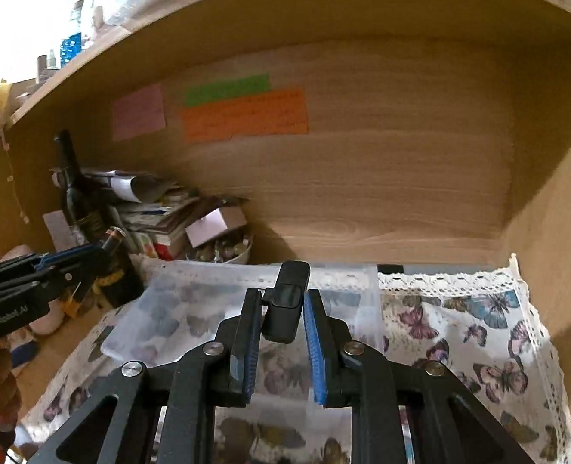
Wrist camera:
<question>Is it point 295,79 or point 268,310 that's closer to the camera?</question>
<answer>point 268,310</answer>
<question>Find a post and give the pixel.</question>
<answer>no post visible</answer>
